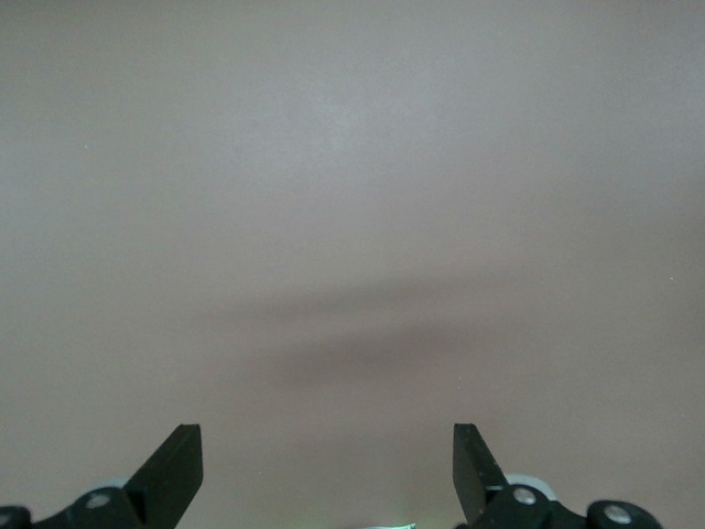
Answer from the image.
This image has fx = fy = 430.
The actual distance between the surface at (680, 303) and the surface at (381, 388) is close to 45.5 cm.
The image puts the surface at (269, 430) at a depth of 64.9 cm.
The camera sees the surface at (680, 303) at a depth of 61.9 cm.
The image puts the surface at (33, 212) at a depth of 58.4 cm.
The depth of the surface at (644, 292) is 61.5 cm.
The distance between the camera and the surface at (271, 246) comes out to 59.7 cm.
In camera coordinates, the surface at (381, 388) has a depth of 63.8 cm.
The camera is separated from the surface at (449, 511) by 67.9 cm.
